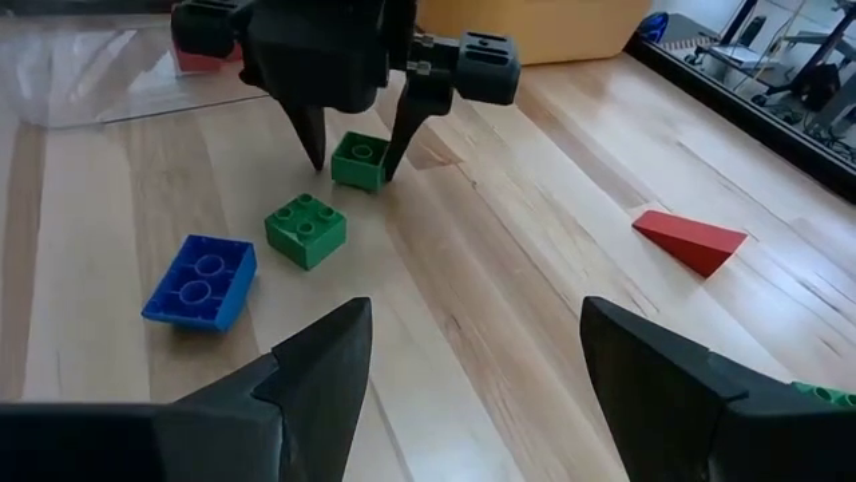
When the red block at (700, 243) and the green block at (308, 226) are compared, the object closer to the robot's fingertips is the green block.
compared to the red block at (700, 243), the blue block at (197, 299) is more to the left in this shot.
